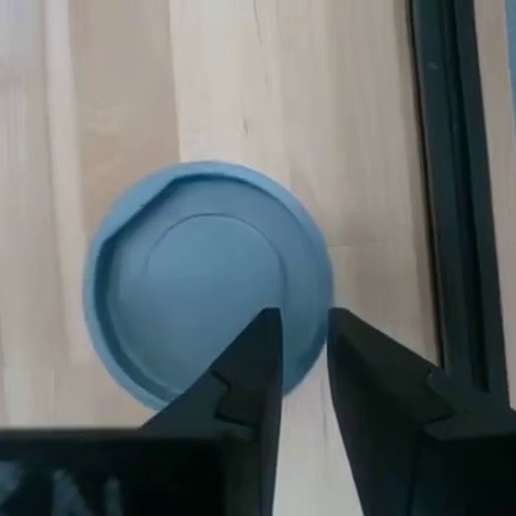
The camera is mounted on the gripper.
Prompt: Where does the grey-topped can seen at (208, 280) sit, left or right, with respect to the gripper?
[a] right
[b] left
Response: [b] left

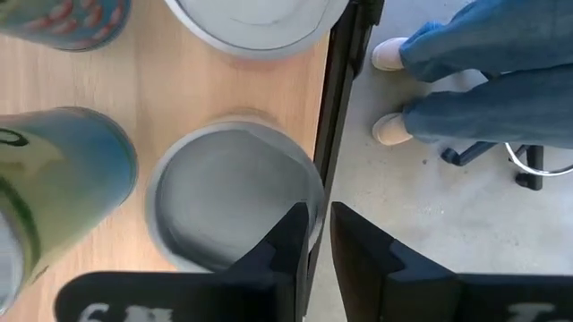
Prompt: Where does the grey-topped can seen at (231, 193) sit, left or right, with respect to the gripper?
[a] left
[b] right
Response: [a] left

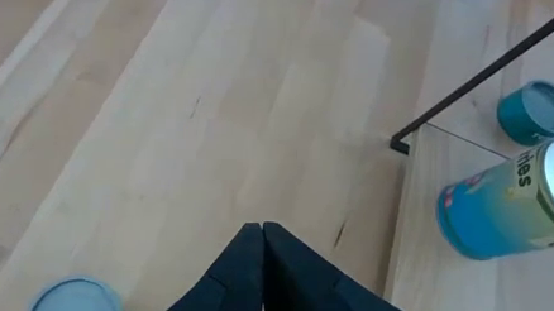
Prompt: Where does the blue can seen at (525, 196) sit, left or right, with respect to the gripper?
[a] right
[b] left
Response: [a] right

